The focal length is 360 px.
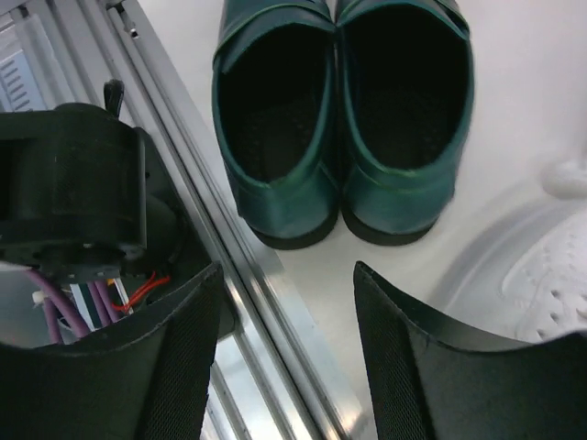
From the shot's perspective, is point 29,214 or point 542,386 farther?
point 29,214

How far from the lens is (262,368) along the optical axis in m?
0.27

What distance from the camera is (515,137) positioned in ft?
0.90

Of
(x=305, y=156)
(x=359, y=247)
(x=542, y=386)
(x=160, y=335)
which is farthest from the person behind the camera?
(x=359, y=247)

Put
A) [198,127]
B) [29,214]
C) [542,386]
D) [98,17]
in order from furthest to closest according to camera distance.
[98,17] → [198,127] → [29,214] → [542,386]

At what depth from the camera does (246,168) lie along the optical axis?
263 mm

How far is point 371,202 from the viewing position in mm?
208

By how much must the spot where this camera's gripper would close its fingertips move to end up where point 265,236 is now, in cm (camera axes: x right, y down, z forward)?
(-1.7, -1.0, 10.7)

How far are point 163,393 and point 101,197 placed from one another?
117 mm

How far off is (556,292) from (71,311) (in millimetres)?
267

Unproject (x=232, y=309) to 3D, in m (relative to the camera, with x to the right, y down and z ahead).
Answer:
(-0.046, 0.068, 0.277)

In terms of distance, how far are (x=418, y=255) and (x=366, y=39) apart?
0.16 meters

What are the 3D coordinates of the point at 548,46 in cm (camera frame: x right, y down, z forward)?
(20.8, -14.2, 28.7)

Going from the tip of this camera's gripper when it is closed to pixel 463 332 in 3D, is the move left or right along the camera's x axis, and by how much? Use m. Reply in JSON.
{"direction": "right", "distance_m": 0.040}

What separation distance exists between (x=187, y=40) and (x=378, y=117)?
207 millimetres

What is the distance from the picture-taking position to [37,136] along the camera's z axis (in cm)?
16.4

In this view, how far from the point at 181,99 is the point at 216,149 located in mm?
65

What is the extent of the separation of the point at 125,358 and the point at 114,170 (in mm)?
136

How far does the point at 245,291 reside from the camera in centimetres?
28.4

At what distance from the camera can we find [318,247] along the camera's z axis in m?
0.28

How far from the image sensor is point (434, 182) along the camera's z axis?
188 mm

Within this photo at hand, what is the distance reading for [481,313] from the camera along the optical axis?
0.678 feet

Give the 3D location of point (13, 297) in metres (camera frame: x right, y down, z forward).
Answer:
(-0.243, 0.067, 0.310)

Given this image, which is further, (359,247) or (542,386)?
(359,247)

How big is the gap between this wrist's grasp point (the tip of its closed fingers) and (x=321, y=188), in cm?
7.7

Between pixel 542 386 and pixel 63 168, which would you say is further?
pixel 63 168

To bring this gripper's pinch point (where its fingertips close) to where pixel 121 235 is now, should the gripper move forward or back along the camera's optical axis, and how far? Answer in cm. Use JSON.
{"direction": "forward", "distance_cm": 2.2}
